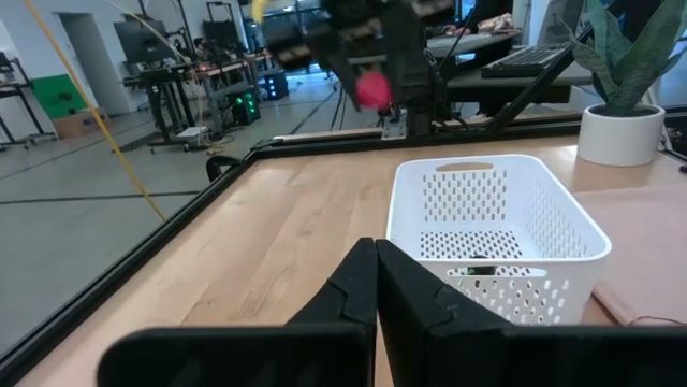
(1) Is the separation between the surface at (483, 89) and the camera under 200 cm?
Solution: yes
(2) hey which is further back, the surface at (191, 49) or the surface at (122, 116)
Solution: the surface at (122, 116)
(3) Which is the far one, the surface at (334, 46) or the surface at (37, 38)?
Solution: the surface at (37, 38)
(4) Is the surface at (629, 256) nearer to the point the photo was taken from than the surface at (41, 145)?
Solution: yes
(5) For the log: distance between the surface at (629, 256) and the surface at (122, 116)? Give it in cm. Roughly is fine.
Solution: approximately 568 cm
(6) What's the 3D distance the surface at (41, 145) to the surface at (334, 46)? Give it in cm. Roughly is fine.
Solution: approximately 598 cm
